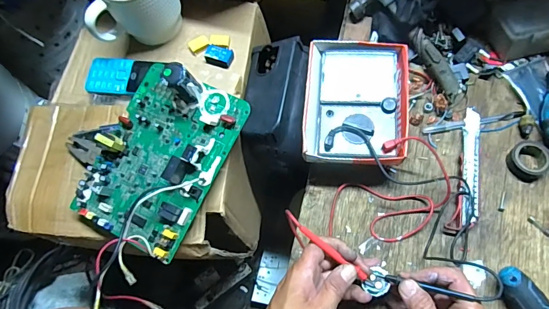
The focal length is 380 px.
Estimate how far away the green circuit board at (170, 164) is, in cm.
43.1
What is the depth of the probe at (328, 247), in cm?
40.3
